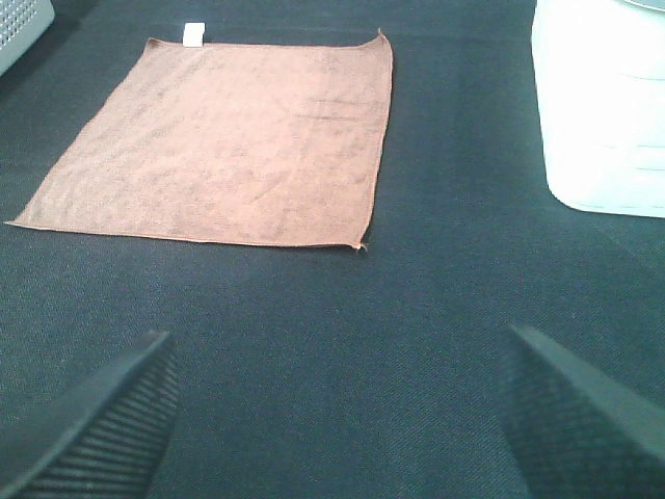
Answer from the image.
Depth reading at point (624, 279)? 0.407m
what is distance of point (382, 370) to the camera 0.369m
Point (288, 104) farther than point (641, 309) by? 0.187m
